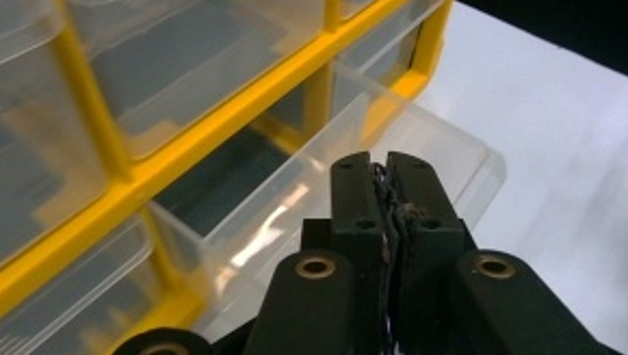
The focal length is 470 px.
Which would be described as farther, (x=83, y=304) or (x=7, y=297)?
(x=83, y=304)

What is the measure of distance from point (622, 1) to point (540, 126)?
31.6 centimetres

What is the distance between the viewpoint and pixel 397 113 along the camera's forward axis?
23.5 cm

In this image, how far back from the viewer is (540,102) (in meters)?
0.387

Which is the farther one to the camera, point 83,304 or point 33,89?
point 83,304

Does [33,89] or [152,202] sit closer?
[33,89]

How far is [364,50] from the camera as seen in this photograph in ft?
0.847

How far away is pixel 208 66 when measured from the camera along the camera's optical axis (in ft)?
0.582

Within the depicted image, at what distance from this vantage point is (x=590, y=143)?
1.185ft

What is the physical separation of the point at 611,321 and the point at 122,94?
29.2cm

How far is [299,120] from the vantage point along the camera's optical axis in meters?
0.294

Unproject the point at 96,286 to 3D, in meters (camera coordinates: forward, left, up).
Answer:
(0.172, 0.078, -0.039)

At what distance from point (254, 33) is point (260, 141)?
0.450ft

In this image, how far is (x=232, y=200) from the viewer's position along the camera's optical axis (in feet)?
0.992

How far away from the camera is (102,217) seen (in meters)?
0.166

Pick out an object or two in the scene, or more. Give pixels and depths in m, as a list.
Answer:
- organizer (94,113): 0.143 m

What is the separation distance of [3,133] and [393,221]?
10.6 cm

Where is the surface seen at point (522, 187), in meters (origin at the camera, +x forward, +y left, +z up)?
(0.332, -0.151, -0.007)
